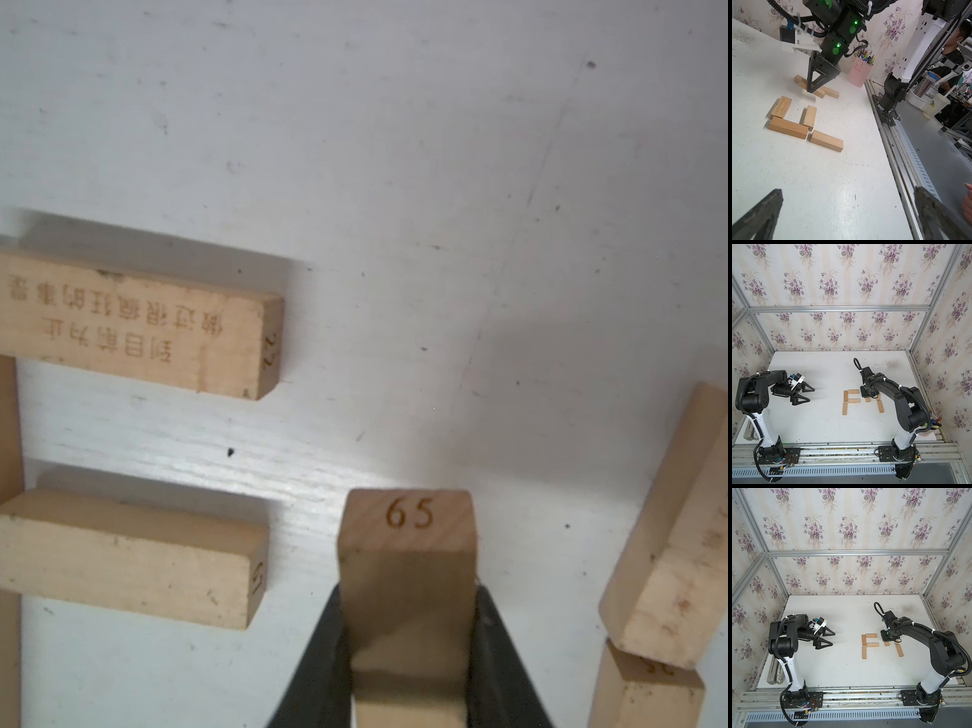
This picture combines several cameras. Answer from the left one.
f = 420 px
### Report the horizontal and vertical correction that brings the gripper in line with the building blocks @ column 123, row 323.
a: left 2.7 inches / up 2.1 inches b: left 2.7 inches / down 2.1 inches c: right 2.7 inches / up 2.1 inches d: right 2.7 inches / down 2.1 inches
a

### Along the approach axis only, how far from the fingertips to the building blocks @ column 123, row 323?
a: 1.2 inches b: 2.4 inches
a

### displacement to the light-tan wooden block @ column 406, row 537, fingertip origin, gripper axes
a: left 0.0 inches / up 1.2 inches / back 0.4 inches b: left 0.0 inches / down 1.2 inches / back 0.4 inches
a

